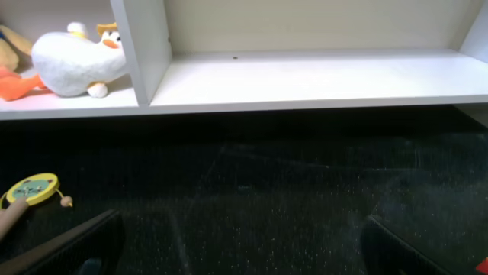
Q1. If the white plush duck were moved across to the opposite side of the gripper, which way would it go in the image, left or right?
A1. right

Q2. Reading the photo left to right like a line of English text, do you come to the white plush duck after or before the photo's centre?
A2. before

